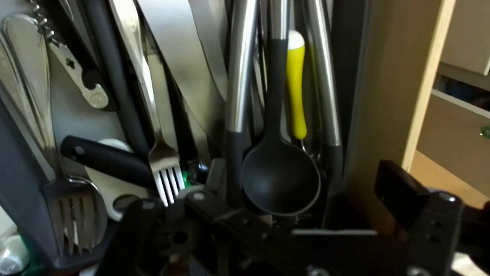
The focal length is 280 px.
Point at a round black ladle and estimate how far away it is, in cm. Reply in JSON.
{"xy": [281, 175], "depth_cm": 30.7}
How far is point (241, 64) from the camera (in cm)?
23.5
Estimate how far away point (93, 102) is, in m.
0.24
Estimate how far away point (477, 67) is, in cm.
65.7
